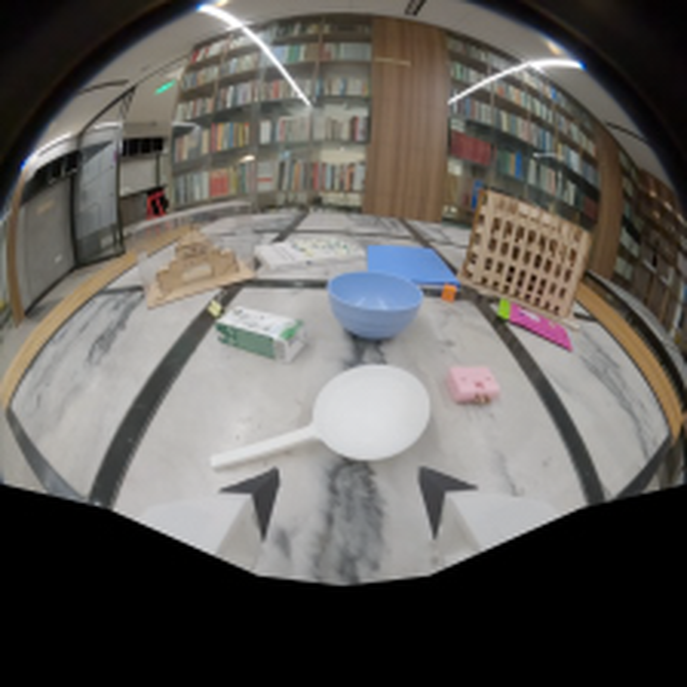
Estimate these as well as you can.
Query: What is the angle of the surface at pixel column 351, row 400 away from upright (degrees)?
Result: 67
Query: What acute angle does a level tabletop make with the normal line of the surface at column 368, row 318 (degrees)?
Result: 17
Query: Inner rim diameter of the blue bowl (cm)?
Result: 14.2
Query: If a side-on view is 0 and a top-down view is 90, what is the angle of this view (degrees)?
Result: 35
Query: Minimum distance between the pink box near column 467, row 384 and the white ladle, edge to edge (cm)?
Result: 6.5
